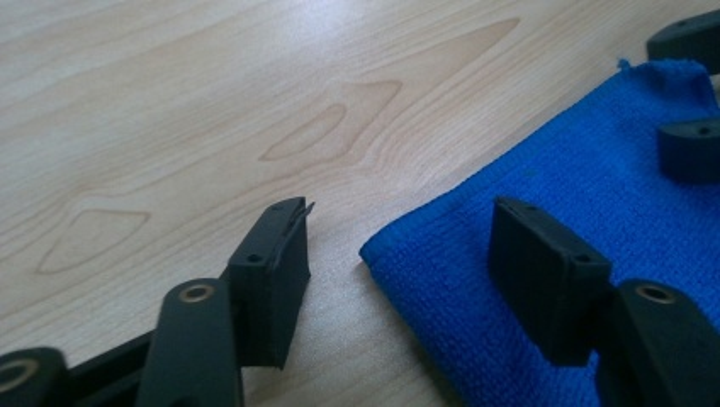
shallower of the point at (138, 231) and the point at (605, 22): the point at (138, 231)
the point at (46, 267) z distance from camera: 101 millimetres
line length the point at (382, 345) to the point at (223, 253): 53 millimetres
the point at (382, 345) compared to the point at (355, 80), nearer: the point at (382, 345)
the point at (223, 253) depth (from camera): 108 millimetres
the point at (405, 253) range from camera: 90 millimetres
